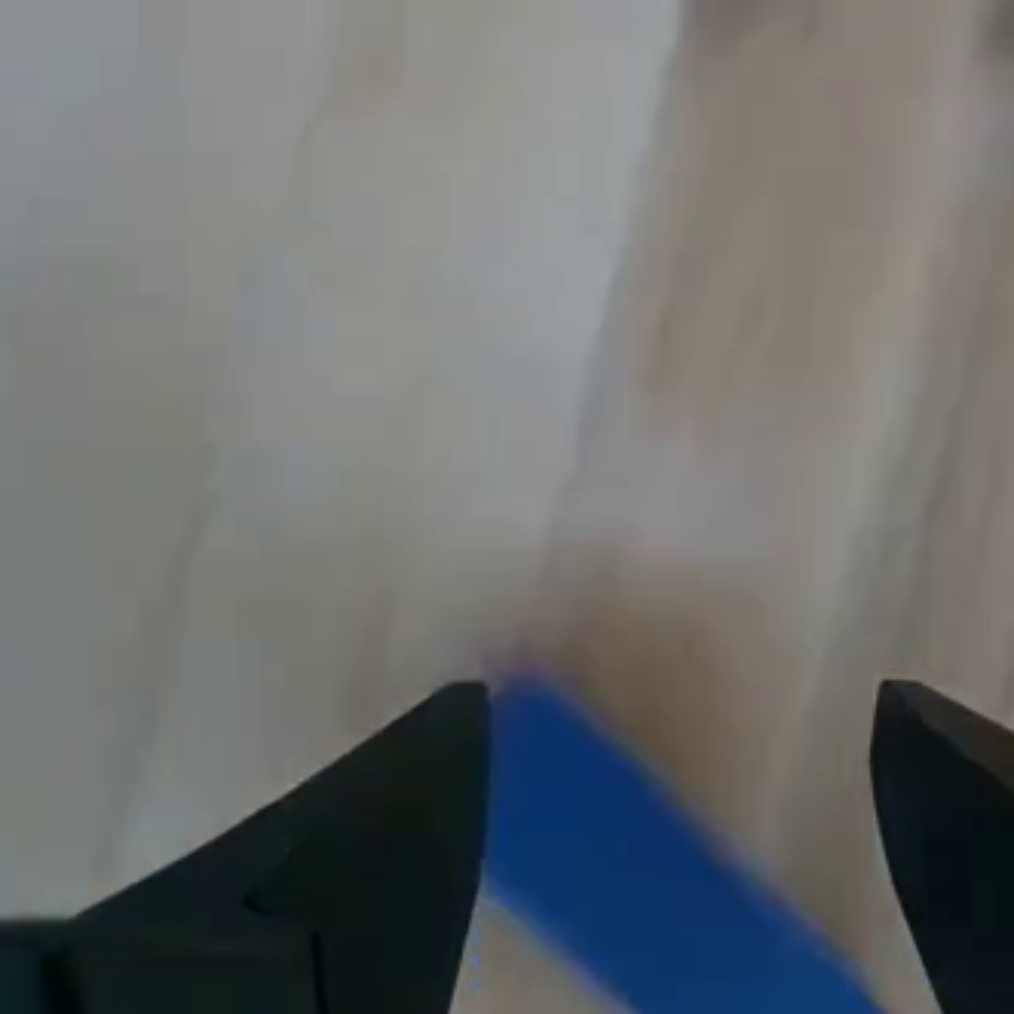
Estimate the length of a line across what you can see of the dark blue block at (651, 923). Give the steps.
Real size: about 2.3 cm
Opposite edges: (598, 983), (718, 848)
Size in the image = sqrt((718 - 598)^2 + (983 - 848)^2) = 181 px
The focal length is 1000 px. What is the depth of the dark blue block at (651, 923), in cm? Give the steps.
Distance = focal length * real size / size in the image = 1000 * 2.3 / 181 = 12.7 cm
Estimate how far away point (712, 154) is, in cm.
14.0
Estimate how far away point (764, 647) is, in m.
0.144
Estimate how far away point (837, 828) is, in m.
0.147
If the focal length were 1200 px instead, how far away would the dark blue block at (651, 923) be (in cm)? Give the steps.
Distance = focal length * real size / size in the image = 1200 * 2.3 / 181 = 15.2 cm
